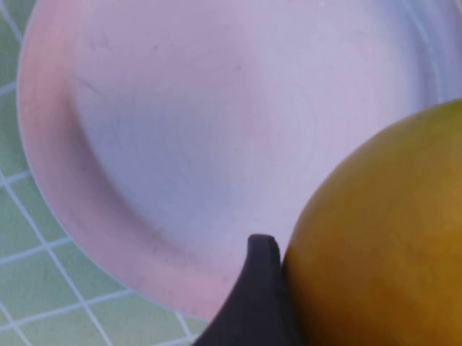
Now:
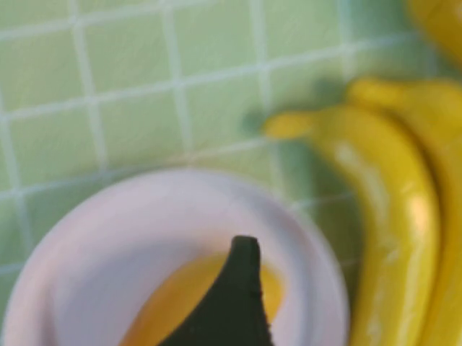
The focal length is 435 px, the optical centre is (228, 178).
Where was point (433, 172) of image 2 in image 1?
out of view
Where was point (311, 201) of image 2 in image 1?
out of view
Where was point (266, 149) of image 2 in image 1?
out of view
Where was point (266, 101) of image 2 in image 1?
out of view
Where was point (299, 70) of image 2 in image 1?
out of view
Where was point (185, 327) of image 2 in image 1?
on the gripper
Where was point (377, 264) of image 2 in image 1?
out of view
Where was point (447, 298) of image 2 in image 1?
out of view
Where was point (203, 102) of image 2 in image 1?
out of view
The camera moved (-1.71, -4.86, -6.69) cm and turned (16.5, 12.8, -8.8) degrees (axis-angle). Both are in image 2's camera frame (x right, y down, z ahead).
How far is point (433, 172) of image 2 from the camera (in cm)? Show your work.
Same point in image 1: out of view, so can't triangulate
Depth ≈ 23.0 cm
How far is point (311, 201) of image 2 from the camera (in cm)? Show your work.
Same point in image 1: out of view, so can't triangulate
Depth ≈ 25.4 cm
